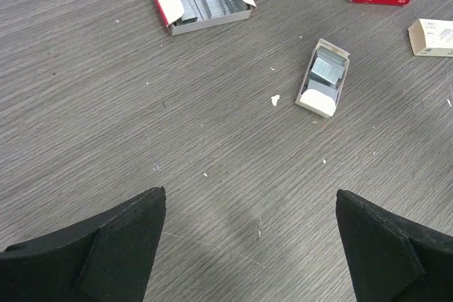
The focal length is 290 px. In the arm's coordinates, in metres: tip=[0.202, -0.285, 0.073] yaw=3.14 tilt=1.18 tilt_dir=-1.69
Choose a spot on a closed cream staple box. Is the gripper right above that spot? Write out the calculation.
Closed cream staple box: at (438, 37)
Spot straight below the gripper: (228, 211)
Gap right in the image ≈ 0.195 m
Gap up in the image ≈ 0.169 m
Image right, in the arm's axes = (cos(yaw), sin(yaw)) = (cos(3.14), sin(3.14)) = (-1.000, 0.002)
Image up, in the arm's axes = (-sin(yaw), cos(yaw)) = (-0.002, -1.000)
Move = gap right × image right + gap up × image up = 0.195 × (-1.000, 0.002) + 0.169 × (-0.002, -1.000) = (-0.195, -0.169) m
Target = tip + move = (0.202, -0.285) + (-0.195, -0.169) = (0.007, -0.454) m
Distance to move = √((-0.195)² + (-0.169)²) = 0.258 m
Lined up (within 0.02 m)? 0.258 ≥ 0.02, so no
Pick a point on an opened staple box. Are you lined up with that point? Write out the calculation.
Opened staple box: at (324, 77)
Spot straight below the gripper: (228, 211)
Gap right in the image ≈ 0.069 m
Gap up in the image ≈ 0.105 m
Image right, in the arm's axes = (cos(yaw), sin(yaw)) = (cos(3.14), sin(3.14)) = (-1.000, 0.002)
Image up, in the arm's axes = (-sin(yaw), cos(yaw)) = (-0.002, -1.000)
Move = gap right × image right + gap up × image up = 0.069 × (-1.000, 0.002) + 0.105 × (-0.002, -1.000) = (-0.069, -0.105) m
Target = tip + move = (0.202, -0.285) + (-0.069, -0.105) = (0.133, -0.390) m
Distance to move = √((-0.069)² + (-0.105)²) = 0.126 m
Lined up (within 0.02 m)? 0.126 ≥ 0.02, so no
